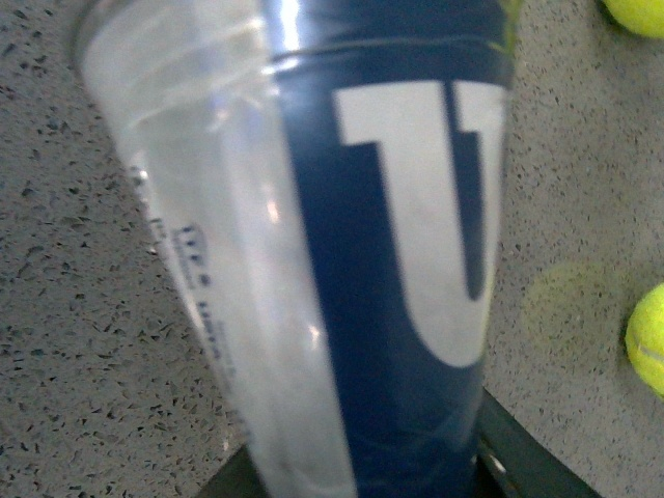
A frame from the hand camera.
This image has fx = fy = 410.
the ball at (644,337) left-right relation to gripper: right
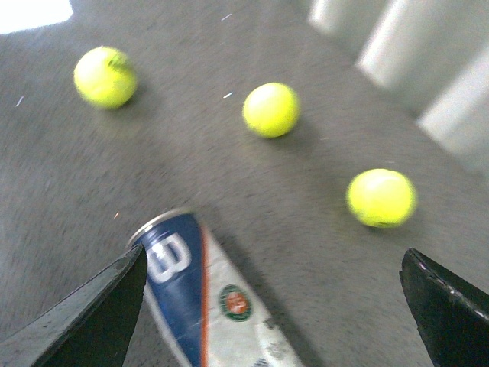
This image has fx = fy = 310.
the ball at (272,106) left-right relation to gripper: right
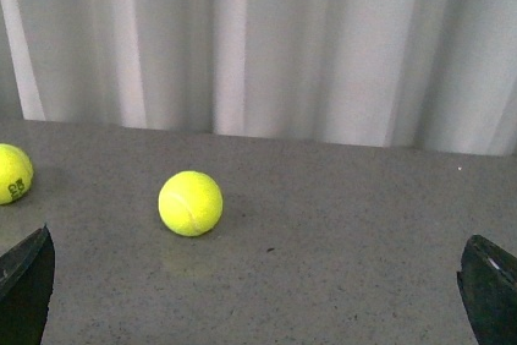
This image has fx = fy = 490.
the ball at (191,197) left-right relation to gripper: left
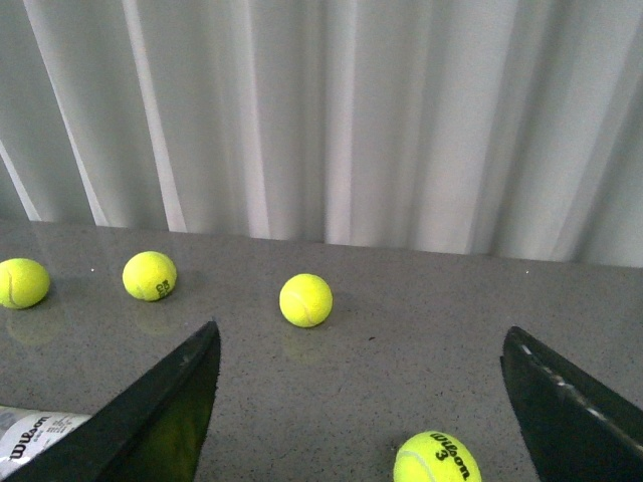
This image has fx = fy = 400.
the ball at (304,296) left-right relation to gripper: left
